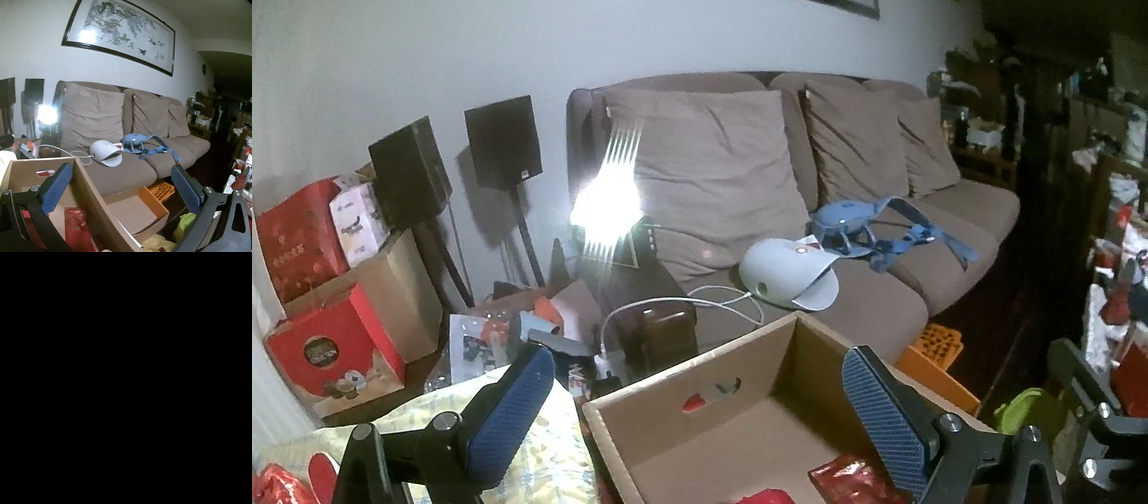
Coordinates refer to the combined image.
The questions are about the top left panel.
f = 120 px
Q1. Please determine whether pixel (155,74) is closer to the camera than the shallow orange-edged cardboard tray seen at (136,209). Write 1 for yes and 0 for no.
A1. 0

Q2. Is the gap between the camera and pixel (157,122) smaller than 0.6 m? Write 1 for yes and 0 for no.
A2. 0

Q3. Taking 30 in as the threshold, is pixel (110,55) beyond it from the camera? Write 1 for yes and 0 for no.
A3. 1

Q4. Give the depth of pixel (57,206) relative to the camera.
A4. The camera is 250 mm from pixel (57,206).

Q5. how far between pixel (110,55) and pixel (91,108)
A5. Roughly 733 mm.

